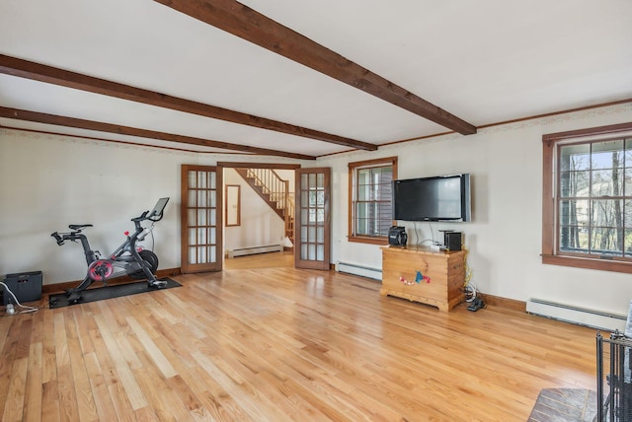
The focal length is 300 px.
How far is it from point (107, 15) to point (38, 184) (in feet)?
13.3

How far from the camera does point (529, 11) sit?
168cm

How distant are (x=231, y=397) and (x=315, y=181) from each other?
4.70 meters

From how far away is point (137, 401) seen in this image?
6.57ft

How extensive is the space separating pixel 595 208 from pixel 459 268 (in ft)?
5.26

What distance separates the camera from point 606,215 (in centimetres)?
326

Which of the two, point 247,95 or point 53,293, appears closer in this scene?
point 247,95

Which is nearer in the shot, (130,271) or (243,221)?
(130,271)

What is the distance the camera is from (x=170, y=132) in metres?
4.48

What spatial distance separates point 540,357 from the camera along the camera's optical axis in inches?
102

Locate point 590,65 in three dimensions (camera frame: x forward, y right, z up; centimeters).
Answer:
(233, 216, 115)

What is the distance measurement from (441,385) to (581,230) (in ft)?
8.78

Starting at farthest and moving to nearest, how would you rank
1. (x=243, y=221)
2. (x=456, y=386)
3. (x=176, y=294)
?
(x=243, y=221)
(x=176, y=294)
(x=456, y=386)

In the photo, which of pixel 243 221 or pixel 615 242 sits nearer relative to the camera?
pixel 615 242

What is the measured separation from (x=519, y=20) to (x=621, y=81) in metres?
1.73

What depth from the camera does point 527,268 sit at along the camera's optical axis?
146 inches

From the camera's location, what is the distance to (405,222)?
16.3ft

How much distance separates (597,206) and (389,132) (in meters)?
2.60

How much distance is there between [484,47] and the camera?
2.07 m

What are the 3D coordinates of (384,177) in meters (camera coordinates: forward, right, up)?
(5.45, 1.26, 0.61)

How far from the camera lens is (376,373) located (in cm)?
235

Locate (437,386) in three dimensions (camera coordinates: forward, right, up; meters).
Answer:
(2.19, 0.90, -1.30)

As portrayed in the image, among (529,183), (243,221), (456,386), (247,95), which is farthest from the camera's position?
(243,221)
